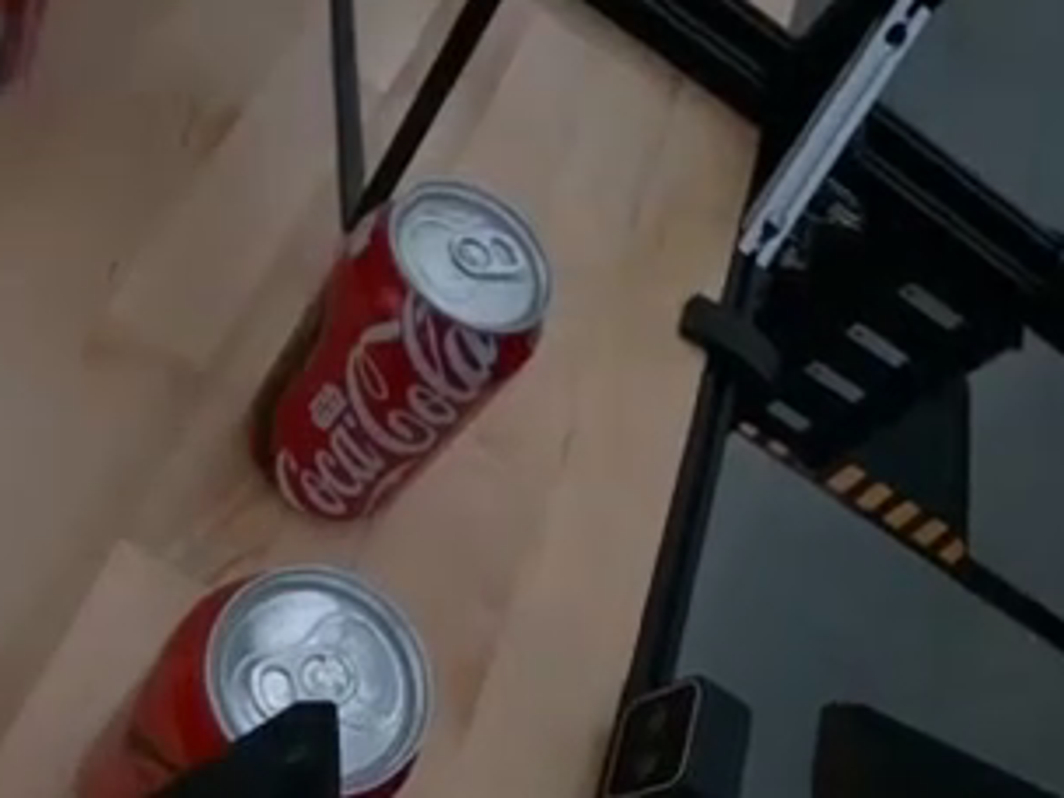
the red can seen at <439, 288> - width (centimeters) = 5.9
Distance (the Coca-Cola can seen at <288, 638>, the red can seen at <439, 288>) (centimeters) = 11.9
